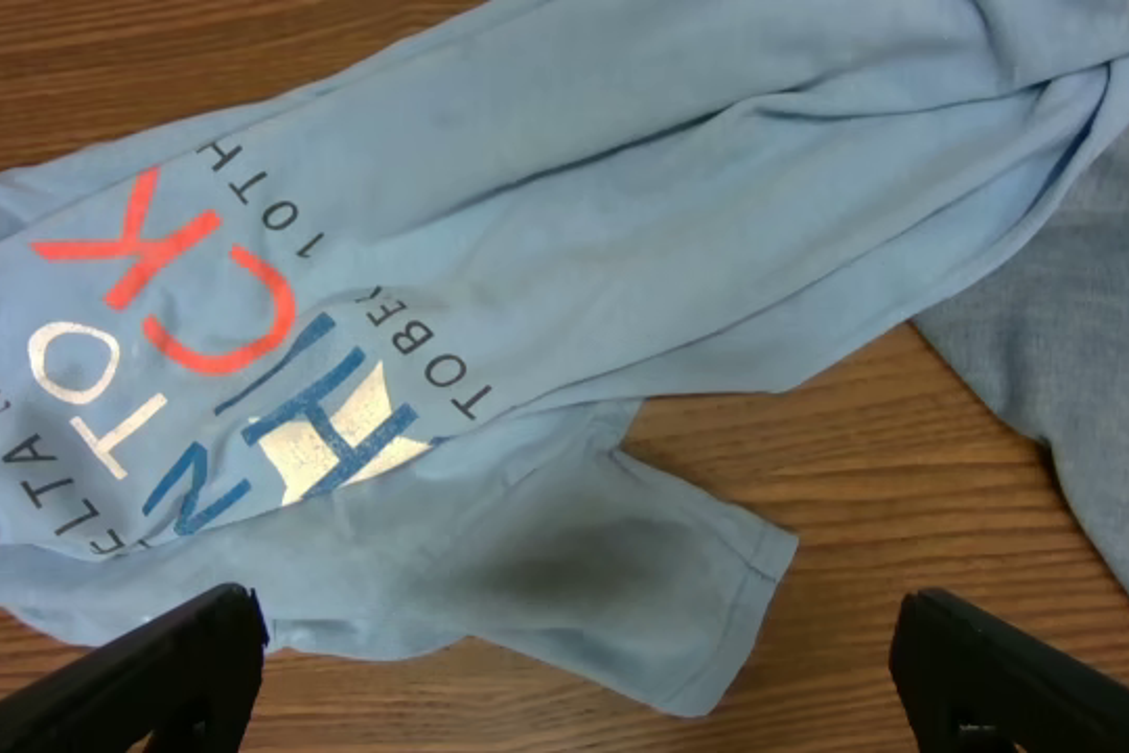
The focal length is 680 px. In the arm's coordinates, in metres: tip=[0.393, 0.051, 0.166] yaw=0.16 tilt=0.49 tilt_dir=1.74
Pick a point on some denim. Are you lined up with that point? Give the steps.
Denim: pixel (1092, 341)
Going straight down, the gripper lands at: (581, 487)
Offset right in the picture ≈ 0.187 m
Offset up in the picture ≈ 0.057 m
Picture right, in the arm's axes = (cos(yaw), sin(yaw)) = (cos(0.16), sin(0.16)) = (0.987, 0.159)
Picture up, in the arm's axes = (-sin(yaw), cos(yaw)) = (-0.159, 0.987)
Move = offset right · picture right + offset up · picture up = 0.187 · (0.987, 0.159) + 0.057 · (-0.159, 0.987) = (0.176, 0.086) m
New position = tip + move = (0.393, 0.051) + (0.176, 0.086) = (0.569, 0.137) m
Length of the move = √(0.176² + 0.086²) = 0.196 m
Lined up (within 0.02 m)? 0.196 ≥ 0.02, so no
